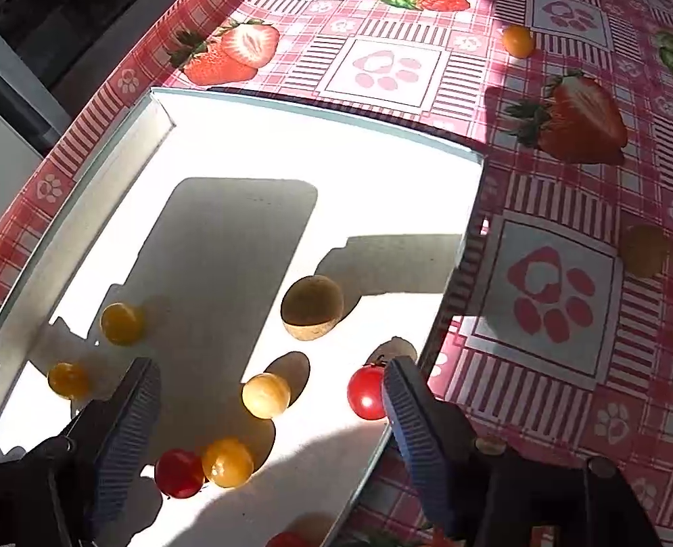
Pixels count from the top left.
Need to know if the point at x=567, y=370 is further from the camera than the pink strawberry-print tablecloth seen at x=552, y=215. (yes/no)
no
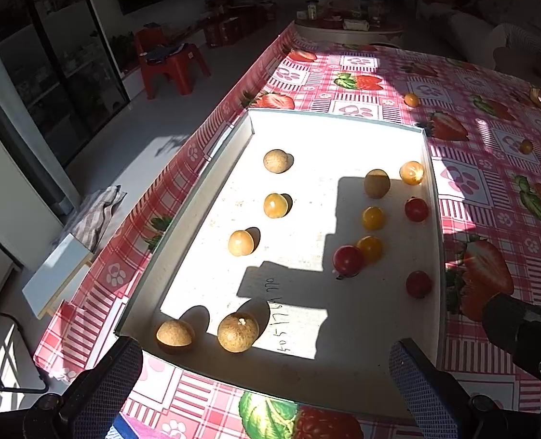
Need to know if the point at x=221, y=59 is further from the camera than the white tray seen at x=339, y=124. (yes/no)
yes
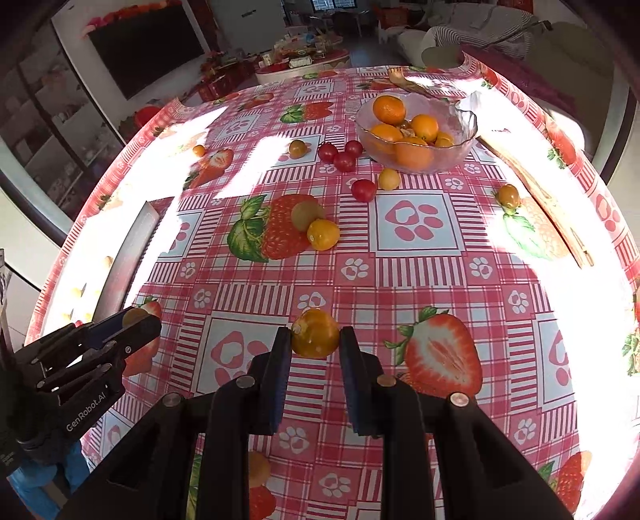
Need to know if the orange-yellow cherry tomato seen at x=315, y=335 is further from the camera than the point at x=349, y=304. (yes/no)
no
